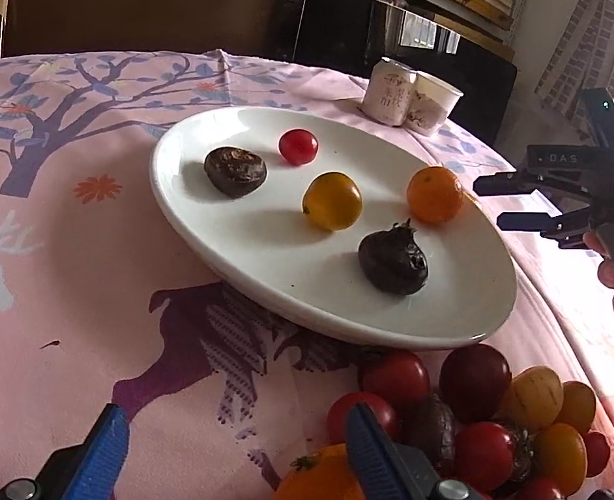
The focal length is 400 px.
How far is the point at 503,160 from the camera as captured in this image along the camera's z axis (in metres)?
0.582

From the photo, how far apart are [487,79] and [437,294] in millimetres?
1508

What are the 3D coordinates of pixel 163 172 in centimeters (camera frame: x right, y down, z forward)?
(-8.0, -4.6, 21.8)

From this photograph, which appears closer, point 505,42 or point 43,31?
point 43,31

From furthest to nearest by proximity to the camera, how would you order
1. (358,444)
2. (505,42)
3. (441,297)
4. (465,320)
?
(505,42), (441,297), (465,320), (358,444)

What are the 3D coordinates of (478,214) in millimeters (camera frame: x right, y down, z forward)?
(144, -33, 315)

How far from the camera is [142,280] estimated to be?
0.630ft

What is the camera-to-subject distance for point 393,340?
165mm

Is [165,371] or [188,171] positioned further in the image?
[188,171]

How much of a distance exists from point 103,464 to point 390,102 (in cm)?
54.6

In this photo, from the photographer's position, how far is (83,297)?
172 mm

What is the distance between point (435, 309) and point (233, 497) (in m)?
0.163

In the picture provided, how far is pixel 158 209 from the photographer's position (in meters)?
0.238

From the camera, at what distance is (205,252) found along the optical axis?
0.558 ft

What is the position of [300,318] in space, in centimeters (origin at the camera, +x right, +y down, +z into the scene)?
(-0.3, 2.9, 16.8)

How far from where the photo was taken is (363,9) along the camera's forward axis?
1105 millimetres

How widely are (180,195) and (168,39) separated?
103.9cm

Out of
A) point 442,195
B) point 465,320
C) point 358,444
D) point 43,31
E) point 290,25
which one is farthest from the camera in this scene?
point 290,25

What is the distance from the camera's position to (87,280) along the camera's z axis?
0.591 feet

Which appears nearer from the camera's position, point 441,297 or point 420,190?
point 441,297

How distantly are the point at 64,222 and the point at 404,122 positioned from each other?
1.652 ft

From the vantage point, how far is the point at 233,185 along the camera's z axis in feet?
0.828

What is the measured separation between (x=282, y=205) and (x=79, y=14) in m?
1.068
